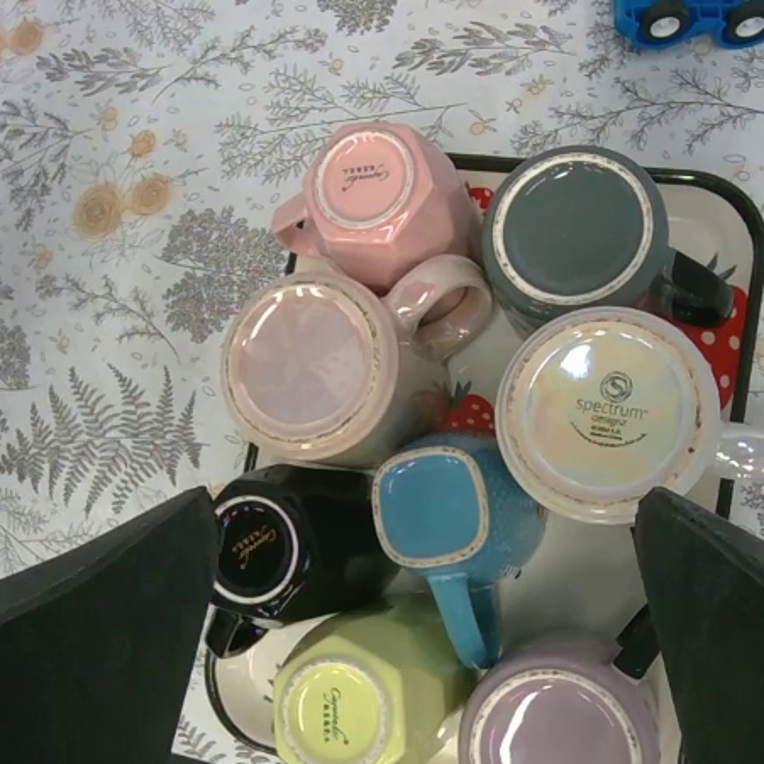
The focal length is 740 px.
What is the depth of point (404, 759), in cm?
30.0
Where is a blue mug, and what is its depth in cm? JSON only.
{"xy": [459, 517], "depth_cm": 30.7}
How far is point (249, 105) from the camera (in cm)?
48.3
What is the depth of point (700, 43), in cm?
41.6
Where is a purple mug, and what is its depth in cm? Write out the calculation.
Pixel: (558, 746)
Opposite edges: (466, 710), (654, 710)
Size in the image = 654 − 466 = 188 px
Real size ≈ 7.8 cm
Depth = focal length × real size ÷ size in the image = 740 × 7.8 ÷ 188 = 30.7 cm
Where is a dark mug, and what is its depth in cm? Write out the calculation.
Pixel: (304, 566)
Opposite edges: (259, 469), (305, 618)
Size in the image = √((305 − 259)² + (618 − 469)²) = 156 px
Real size ≈ 7.0 cm
Depth = focal length × real size ÷ size in the image = 740 × 7.0 ÷ 156 = 33.2 cm
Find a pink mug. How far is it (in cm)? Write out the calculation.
Pixel: (378, 215)
Opposite edges: (314, 162), (440, 254)
Size in the image = √((440 − 314)² + (254 − 162)²) = 156 px
Real size ≈ 7.1 cm
Depth = focal length × real size ÷ size in the image = 740 × 7.1 ÷ 156 = 33.7 cm
